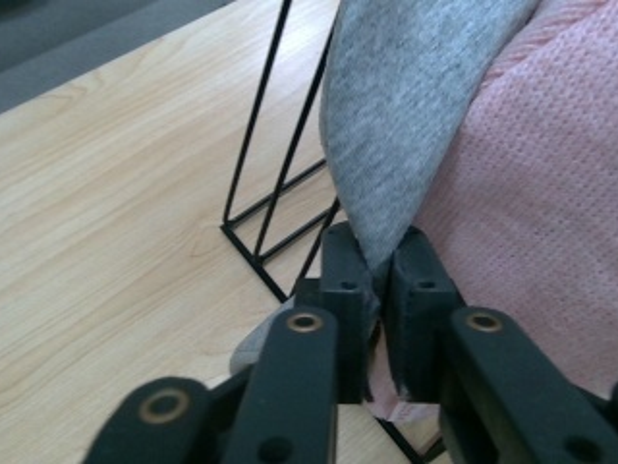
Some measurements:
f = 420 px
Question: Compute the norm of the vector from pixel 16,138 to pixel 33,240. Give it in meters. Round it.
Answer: Roughly 0.09 m.

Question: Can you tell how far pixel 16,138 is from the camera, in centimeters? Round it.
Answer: 29 cm, roughly.

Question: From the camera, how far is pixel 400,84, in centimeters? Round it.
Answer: Approximately 8 cm.

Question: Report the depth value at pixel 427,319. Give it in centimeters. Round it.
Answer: It's 8 cm away.

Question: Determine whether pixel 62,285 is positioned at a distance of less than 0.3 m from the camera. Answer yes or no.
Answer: yes

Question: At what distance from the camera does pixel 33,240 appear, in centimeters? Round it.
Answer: Looks like 25 cm.

